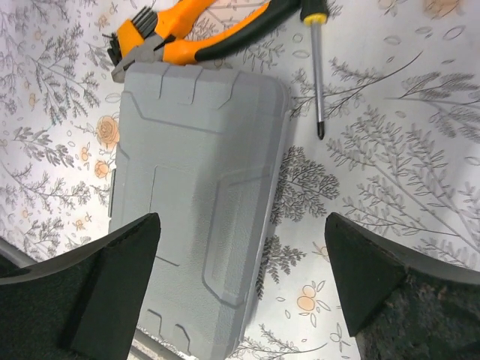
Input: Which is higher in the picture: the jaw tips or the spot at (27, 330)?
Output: The jaw tips
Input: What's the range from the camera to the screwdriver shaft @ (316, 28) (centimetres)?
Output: 18.9 cm
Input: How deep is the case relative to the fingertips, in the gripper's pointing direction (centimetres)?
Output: 5.2 cm
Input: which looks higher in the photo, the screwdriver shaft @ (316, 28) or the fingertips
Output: The screwdriver shaft @ (316, 28)
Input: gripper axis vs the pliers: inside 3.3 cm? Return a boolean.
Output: False
